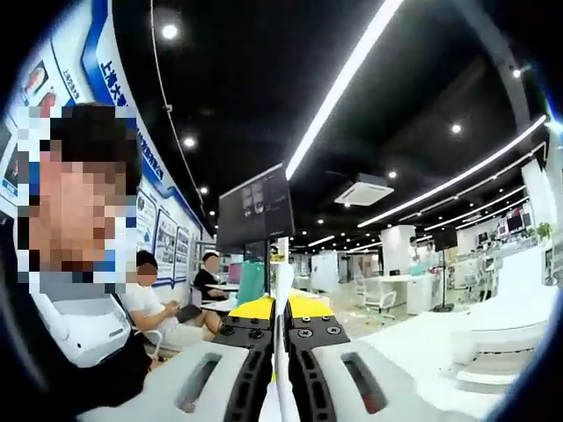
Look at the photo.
Question: Say the depth of pixel (x=381, y=96). In feet, please. Digits only.
Answer: 5.6

Question: Guess how far pixel (x=294, y=250) is from the lens. In feet, please. Digits only.
Answer: 16.1

Question: Looking at this photo, is pixel (x=280, y=94) farther from the camera than pixel (x=391, y=148)? Yes or no?
Answer: no

Question: Compute the depth of pixel (x=209, y=336) in camera coordinates. In feet, please. Digits only.
Answer: 3.8

Question: Any idea how far pixel (x=294, y=250) is from pixel (x=381, y=96) in feet? Digits only.
Answer: 13.5

Question: From where this photo was taken, how far away is pixel (x=224, y=113) in feet? Digits only.
Answer: 7.0

Question: What's the distance from my viewpoint to pixel (x=361, y=220) in feet? Digits only.
Answer: 16.7

Question: Report the point-to-point distance between pixel (x=209, y=336) and pixel (x=391, y=148). In feet, please. Digits only.
Answer: 11.4

